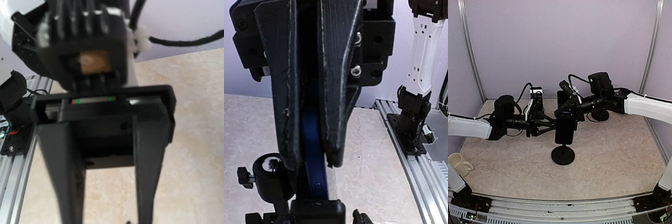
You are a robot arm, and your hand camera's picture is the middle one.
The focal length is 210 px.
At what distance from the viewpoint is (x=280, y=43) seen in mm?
80

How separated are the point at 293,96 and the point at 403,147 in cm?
50.5

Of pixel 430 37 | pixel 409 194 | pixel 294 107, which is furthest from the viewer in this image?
pixel 430 37

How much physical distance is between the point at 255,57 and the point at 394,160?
0.44 metres

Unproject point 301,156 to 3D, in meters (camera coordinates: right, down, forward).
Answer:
(-0.012, 0.016, 0.073)

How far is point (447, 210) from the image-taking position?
0.36 metres

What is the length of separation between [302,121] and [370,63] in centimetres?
7.4

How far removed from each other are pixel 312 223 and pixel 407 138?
523 millimetres

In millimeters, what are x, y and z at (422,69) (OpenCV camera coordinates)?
(212, -104, 474)

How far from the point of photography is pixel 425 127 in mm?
625

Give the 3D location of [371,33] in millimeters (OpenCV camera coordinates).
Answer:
(22, -48, 119)

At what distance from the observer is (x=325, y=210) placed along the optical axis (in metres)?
0.08

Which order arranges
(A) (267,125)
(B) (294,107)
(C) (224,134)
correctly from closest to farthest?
(B) (294,107) < (C) (224,134) < (A) (267,125)

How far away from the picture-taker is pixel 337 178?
407mm

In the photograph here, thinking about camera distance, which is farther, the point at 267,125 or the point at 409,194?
the point at 267,125

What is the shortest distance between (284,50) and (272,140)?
432mm

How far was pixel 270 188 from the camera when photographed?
15.0cm

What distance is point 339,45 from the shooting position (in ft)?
0.26

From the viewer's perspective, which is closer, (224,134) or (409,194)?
(409,194)

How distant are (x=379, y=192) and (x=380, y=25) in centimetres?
35.1

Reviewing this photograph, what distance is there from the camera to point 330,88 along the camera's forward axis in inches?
2.88

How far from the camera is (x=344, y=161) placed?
0.46 metres

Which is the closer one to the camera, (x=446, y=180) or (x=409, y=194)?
(x=409, y=194)
